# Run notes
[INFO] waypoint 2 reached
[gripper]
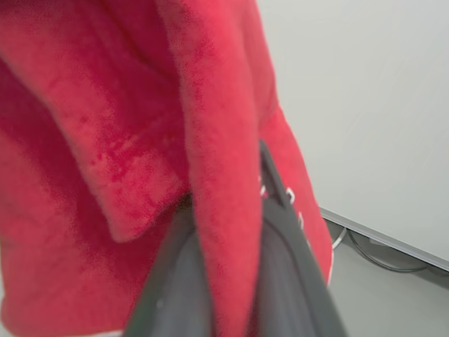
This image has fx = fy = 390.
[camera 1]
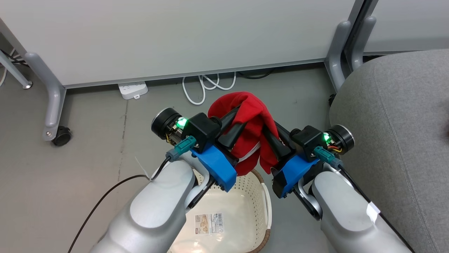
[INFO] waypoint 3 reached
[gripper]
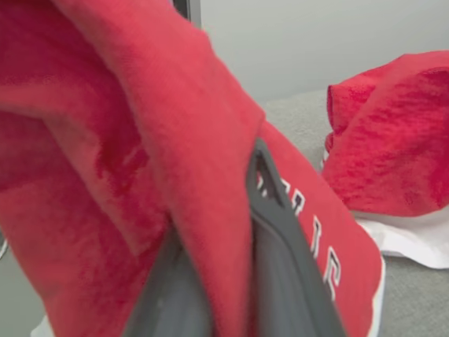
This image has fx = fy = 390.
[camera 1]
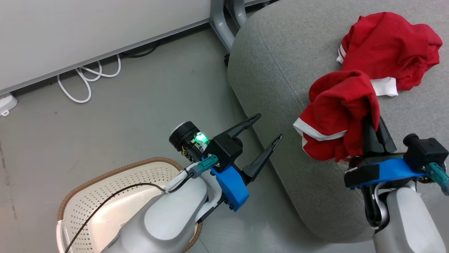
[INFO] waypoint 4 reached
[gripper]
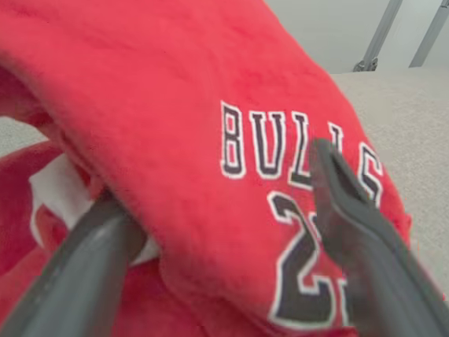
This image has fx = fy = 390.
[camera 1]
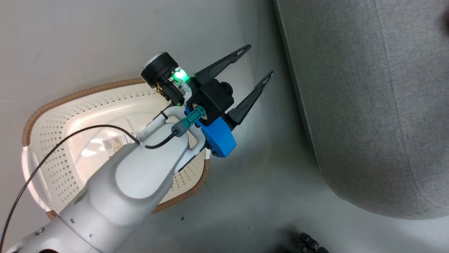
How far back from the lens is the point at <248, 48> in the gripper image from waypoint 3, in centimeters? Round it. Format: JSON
{"value_cm": 70}
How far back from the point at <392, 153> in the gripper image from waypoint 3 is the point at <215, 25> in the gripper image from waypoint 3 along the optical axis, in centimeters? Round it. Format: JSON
{"value_cm": 42}
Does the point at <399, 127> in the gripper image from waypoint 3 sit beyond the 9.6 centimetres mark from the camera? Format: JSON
{"value": true}
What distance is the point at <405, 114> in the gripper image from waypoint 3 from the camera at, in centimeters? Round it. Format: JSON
{"value_cm": 23}
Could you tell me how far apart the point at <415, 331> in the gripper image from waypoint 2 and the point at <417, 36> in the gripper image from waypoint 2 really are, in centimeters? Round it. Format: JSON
{"value_cm": 45}
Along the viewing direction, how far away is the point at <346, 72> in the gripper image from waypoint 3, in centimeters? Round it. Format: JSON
{"value_cm": 80}
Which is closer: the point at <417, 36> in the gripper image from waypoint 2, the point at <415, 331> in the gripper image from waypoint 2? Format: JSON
{"value": "point at <417, 36> in the gripper image from waypoint 2"}
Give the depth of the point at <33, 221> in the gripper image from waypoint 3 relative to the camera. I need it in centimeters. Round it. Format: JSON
{"value_cm": 10}
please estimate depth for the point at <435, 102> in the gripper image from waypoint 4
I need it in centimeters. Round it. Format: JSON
{"value_cm": 50}
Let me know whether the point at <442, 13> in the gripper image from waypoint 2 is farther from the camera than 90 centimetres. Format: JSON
{"value": false}
